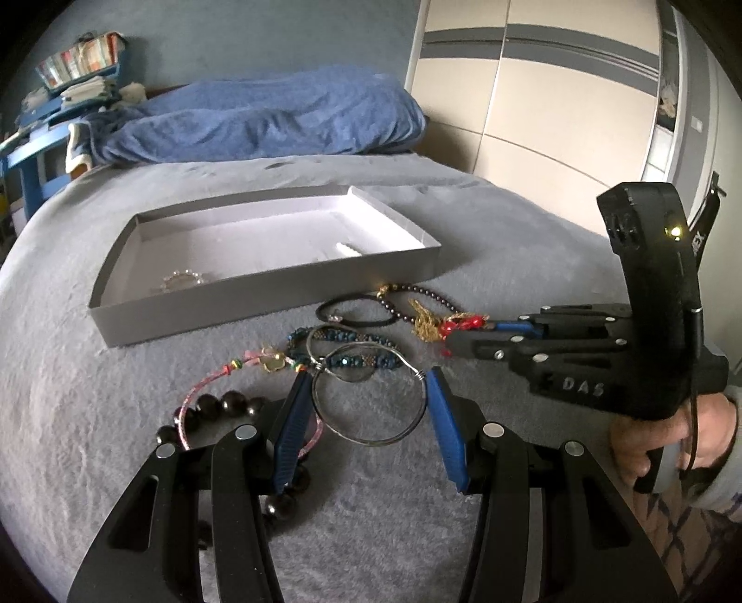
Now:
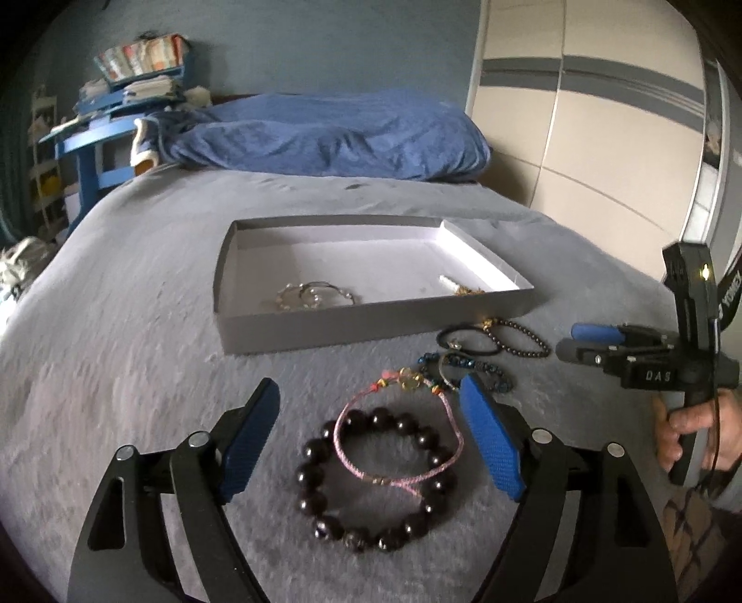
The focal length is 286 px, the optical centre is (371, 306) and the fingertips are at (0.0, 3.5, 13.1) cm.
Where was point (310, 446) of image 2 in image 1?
[159, 434]
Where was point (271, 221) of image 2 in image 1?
[174, 209]
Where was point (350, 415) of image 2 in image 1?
[200, 400]
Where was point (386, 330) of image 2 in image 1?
[262, 306]
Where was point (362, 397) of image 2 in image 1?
[213, 381]
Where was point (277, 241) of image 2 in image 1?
[178, 229]
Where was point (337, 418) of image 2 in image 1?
[183, 404]
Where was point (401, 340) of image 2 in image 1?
[276, 316]
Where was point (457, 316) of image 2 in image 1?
[344, 283]
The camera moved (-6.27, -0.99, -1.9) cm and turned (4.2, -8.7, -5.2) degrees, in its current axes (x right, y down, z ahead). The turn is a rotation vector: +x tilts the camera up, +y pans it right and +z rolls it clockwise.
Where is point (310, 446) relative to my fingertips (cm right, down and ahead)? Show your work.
Match in image 1: (159, 434)
Lens distortion: too large to triangulate
Estimated depth ≈ 13.1 cm
Right of the camera ≈ -3.1 cm
Down from the camera ≈ 7.1 cm
Offset = (right, down, depth) - fingertips = (-3.1, 7.1, 13.1) - (0.0, 3.5, 13.1) = (-3.1, 3.6, 0.0) cm
Would closing now pinch that exact spot? no
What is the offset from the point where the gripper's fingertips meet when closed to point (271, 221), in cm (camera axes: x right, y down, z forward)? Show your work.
Match in image 1: (174, 209)
Lens distortion: too large to triangulate
Estimated depth ≈ 31.7 cm
Right of the camera ≈ -11.9 cm
Down from the camera ≈ -10.1 cm
Offset = (right, down, depth) - fingertips = (-11.9, -10.1, 31.7) - (0.0, 3.5, 13.1) = (-11.9, -13.6, 18.6) cm
Would closing now pinch that exact spot? no
